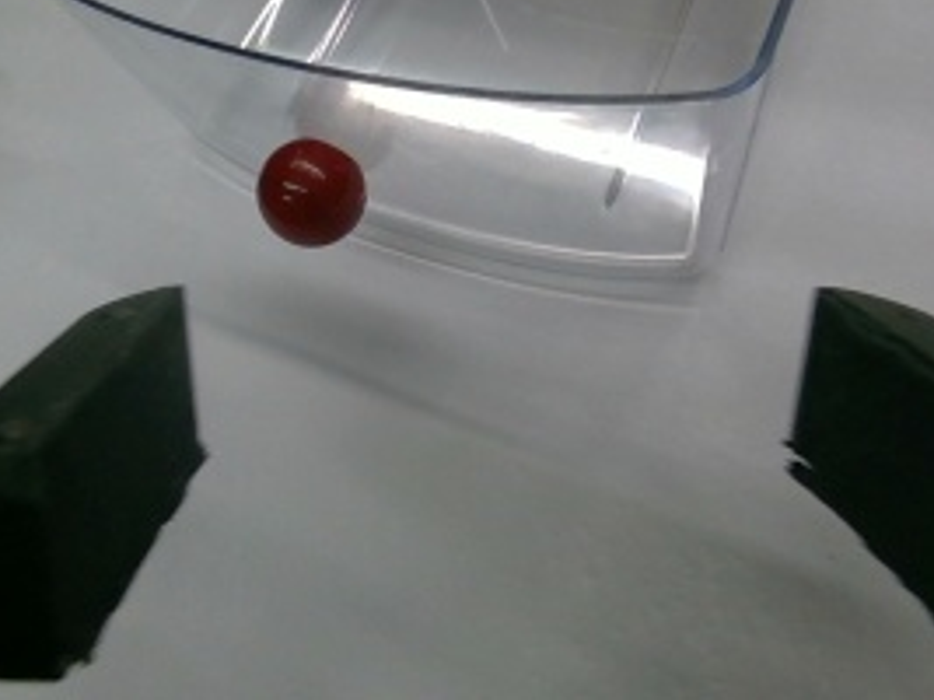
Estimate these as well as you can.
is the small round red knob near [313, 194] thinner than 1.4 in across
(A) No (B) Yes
B
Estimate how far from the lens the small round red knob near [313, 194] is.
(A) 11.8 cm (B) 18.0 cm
A
